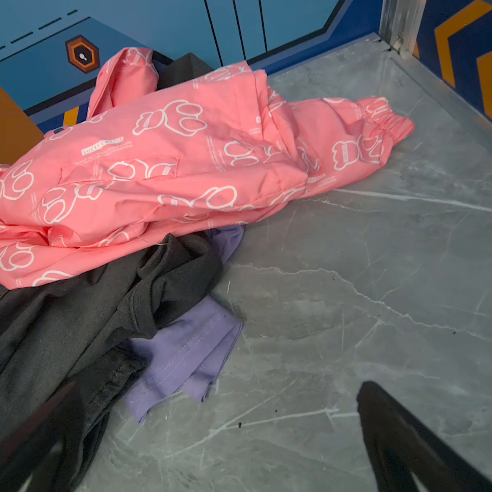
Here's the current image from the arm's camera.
Quick one: depth of the lavender cloth at (187, 351)? Use a full sentence. The image puts the lavender cloth at (187, 351) at a depth of 0.245 m.
Should the end effector go left or right so it's aligned with the small white label at (100, 144)? Use a full sentence. Relative to the end effector, the small white label at (100, 144) falls on the left.
Give the depth of the salmon-pink printed garment at (182, 159) relative to the camera. Use a full sentence. By my estimate, the salmon-pink printed garment at (182, 159) is 0.237 m from the camera.
Work out how far left or right the lavender cloth at (187, 351) is from the claw. Use a full sentence. I need to move sideways to line up with the lavender cloth at (187, 351), and the move is 0.028 m left.
Please report the left/right offset of the salmon-pink printed garment at (182, 159) from the gripper. Use a full sentence. The lateral shift required before the jaws line up with the salmon-pink printed garment at (182, 159) is 0.031 m left.
Tool tip moves 0.3 m along its heading. Still short of the small white label at (100, 144) afterwards? Answer yes or no. no
Which direction, up or down in its own view, must the hand go to point right at the salmon-pink printed garment at (182, 159)? Use a full sentence. From the wrist cam's viewpoint, getting the tool on the salmon-pink printed garment at (182, 159) means going up.
